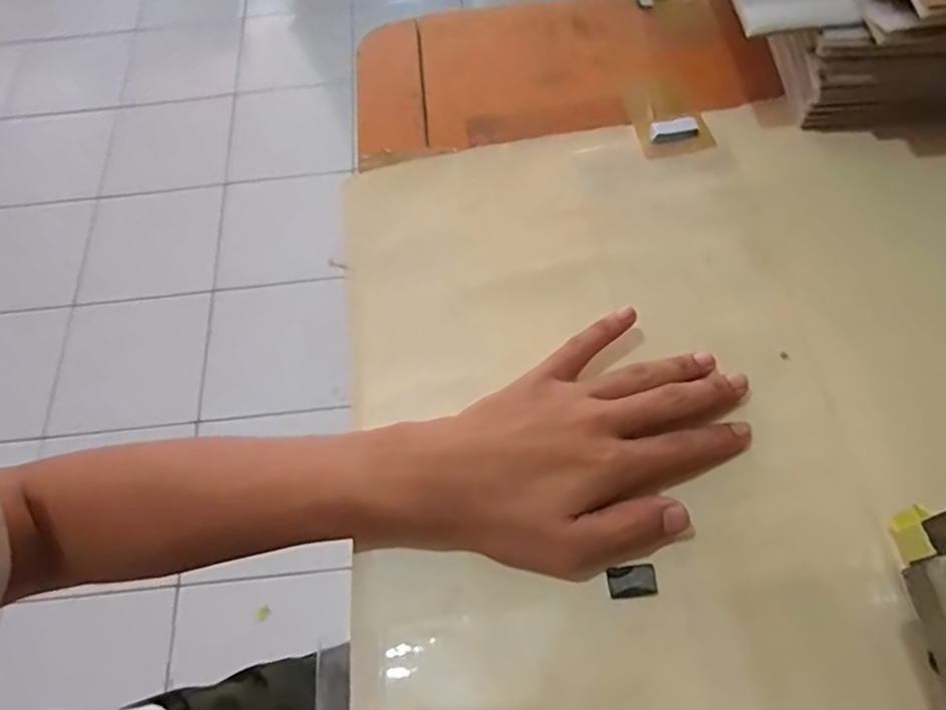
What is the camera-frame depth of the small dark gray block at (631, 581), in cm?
31.9
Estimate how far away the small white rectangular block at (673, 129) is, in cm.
44.9
